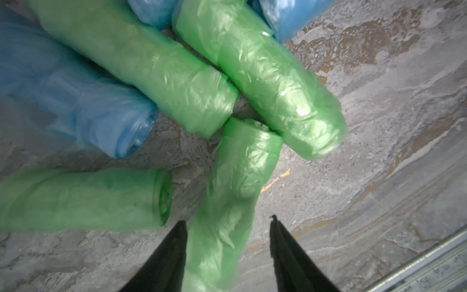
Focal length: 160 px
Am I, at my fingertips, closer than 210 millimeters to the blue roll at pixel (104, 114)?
yep
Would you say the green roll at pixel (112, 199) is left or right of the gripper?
Relative to the end effector, the green roll at pixel (112, 199) falls on the left.
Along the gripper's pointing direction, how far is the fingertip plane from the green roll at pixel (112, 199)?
The fingertips would come level with the green roll at pixel (112, 199) after a forward move of 1.1 centimeters.
